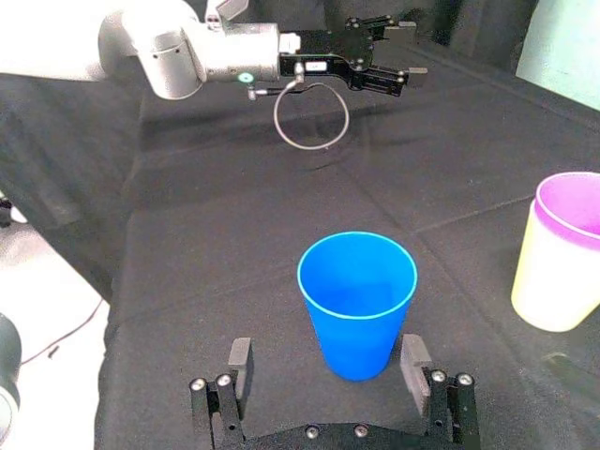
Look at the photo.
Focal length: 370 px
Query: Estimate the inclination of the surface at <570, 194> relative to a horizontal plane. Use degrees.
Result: 76 degrees
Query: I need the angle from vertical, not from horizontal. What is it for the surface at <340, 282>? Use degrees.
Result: 7 degrees
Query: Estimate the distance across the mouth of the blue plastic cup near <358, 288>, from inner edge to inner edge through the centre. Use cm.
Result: 6 cm
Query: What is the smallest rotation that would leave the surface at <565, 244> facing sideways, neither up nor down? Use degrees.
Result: 4 degrees
